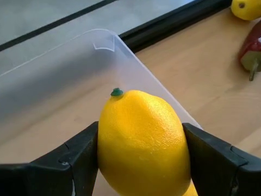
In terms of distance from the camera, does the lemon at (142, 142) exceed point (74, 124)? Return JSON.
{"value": false}
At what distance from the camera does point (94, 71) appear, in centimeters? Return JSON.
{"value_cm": 20.6}
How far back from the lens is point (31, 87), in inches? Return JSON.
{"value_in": 7.1}
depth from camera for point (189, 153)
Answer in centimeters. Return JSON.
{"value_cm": 9.1}
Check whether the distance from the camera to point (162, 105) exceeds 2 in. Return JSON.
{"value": true}
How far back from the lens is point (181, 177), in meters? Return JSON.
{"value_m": 0.081}
